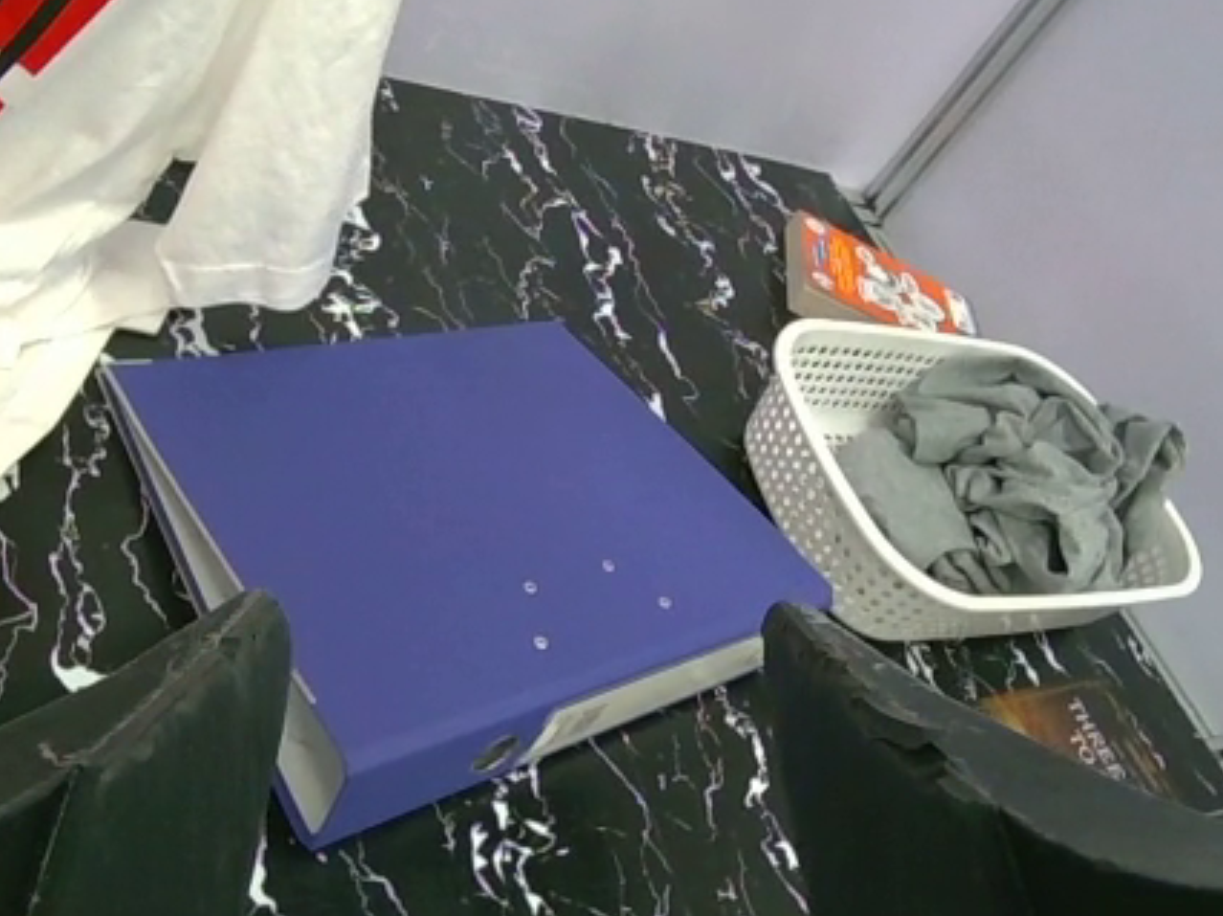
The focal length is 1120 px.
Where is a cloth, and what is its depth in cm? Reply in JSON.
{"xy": [1011, 486], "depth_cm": 77.3}
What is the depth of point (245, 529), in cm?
52.4
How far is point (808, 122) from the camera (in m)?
1.121
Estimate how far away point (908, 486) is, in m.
0.793
